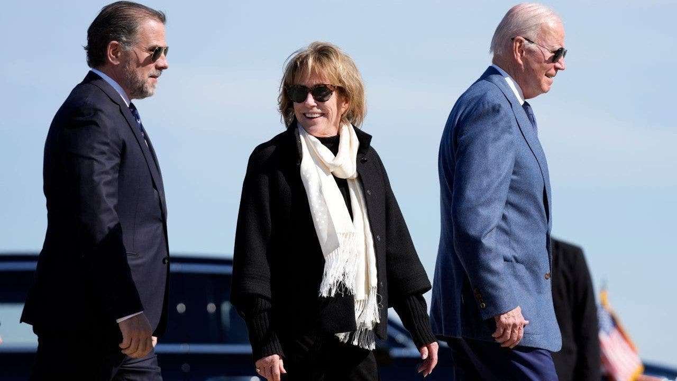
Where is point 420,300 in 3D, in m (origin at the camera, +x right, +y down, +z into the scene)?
(0.34, 0.46, 9.21)

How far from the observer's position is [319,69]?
29.9 feet

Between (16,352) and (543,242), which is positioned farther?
(16,352)

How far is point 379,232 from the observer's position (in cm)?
906

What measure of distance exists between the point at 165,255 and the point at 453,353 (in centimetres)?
129

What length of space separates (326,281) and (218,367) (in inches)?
216

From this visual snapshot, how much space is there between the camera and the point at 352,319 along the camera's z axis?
28.5 feet

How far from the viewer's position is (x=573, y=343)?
8.96 metres

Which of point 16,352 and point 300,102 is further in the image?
point 16,352

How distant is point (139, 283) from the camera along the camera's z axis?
8703 millimetres

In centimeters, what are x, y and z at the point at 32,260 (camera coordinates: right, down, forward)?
(-202, 46, 1452)

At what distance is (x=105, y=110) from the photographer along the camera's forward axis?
8734 mm

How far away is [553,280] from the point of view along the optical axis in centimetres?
912

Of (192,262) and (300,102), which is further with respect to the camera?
(192,262)

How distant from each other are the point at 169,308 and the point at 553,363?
19.8 ft

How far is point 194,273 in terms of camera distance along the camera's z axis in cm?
1478

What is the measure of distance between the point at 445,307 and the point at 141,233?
1336mm

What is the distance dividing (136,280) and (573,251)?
6.03ft

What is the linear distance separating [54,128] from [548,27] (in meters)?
2.28

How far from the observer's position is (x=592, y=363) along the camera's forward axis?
8.72 m

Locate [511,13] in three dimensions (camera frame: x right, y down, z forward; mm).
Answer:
(775, -791, 9820)
